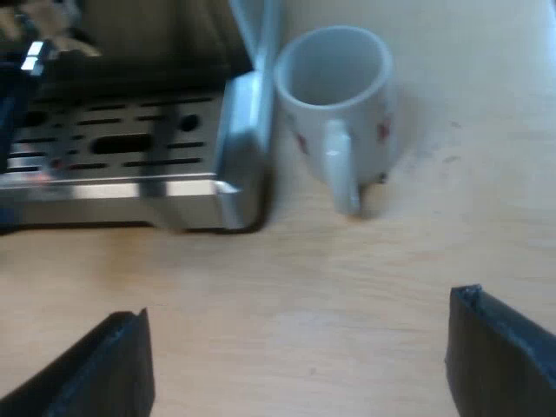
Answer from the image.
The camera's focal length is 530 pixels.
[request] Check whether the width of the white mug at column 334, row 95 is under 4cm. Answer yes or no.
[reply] no
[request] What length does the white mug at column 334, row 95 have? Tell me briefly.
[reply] It's about 14.2cm long.
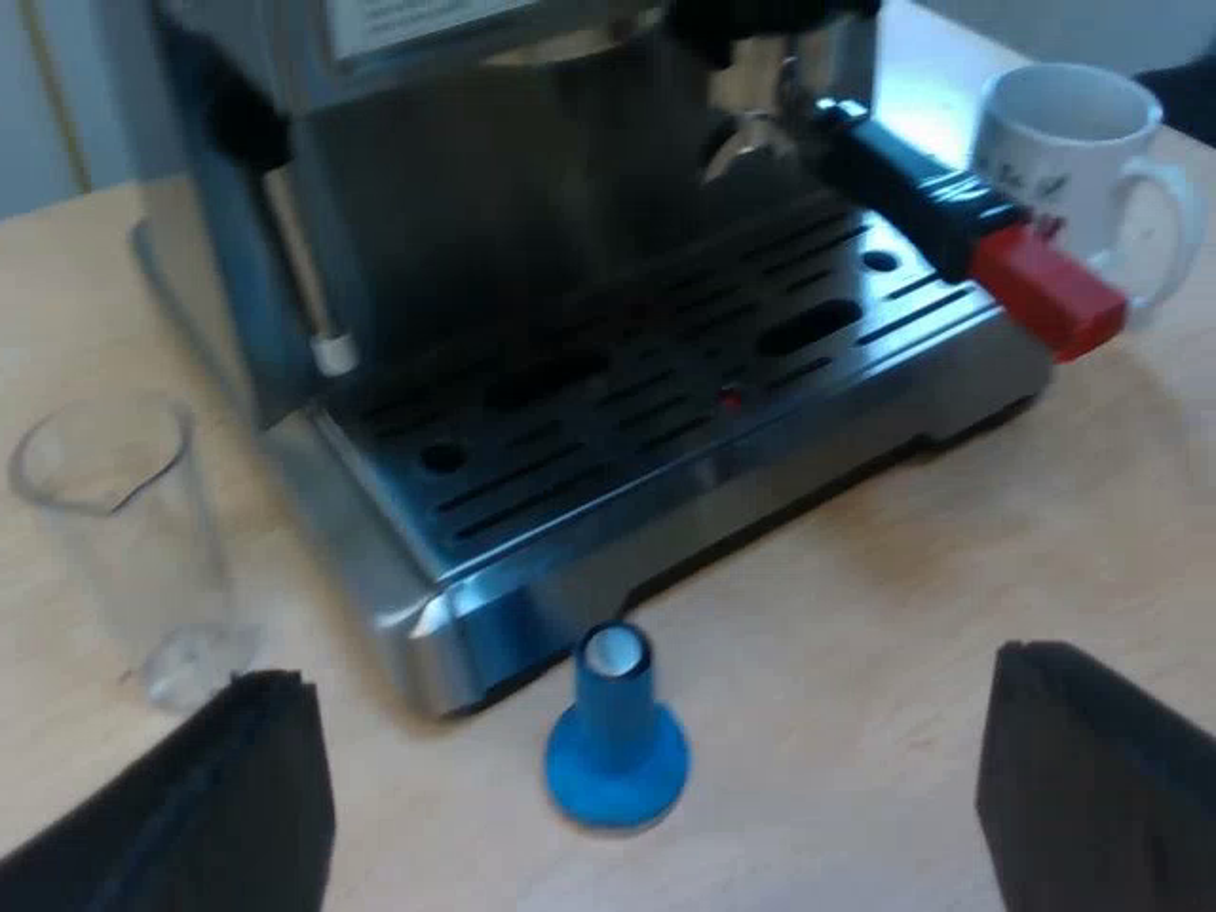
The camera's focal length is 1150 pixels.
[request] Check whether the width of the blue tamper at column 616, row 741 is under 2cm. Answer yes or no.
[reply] no
